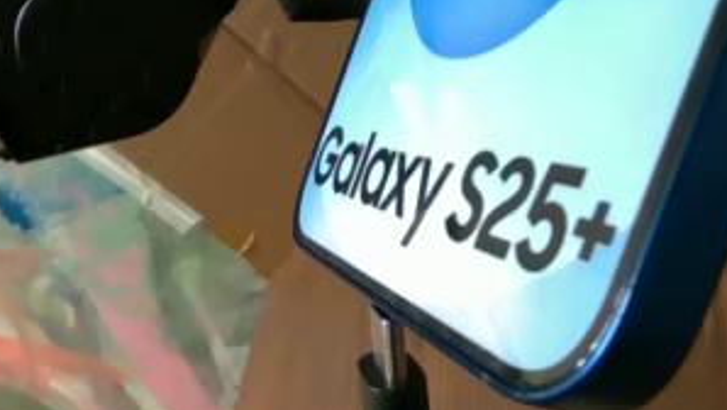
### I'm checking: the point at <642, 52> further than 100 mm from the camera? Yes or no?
no

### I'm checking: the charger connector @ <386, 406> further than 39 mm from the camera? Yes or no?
yes

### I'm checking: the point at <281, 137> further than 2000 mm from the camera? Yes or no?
no

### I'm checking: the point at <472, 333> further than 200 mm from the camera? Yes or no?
no

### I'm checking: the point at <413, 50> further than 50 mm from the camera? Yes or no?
yes

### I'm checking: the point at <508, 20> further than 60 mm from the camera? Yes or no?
yes

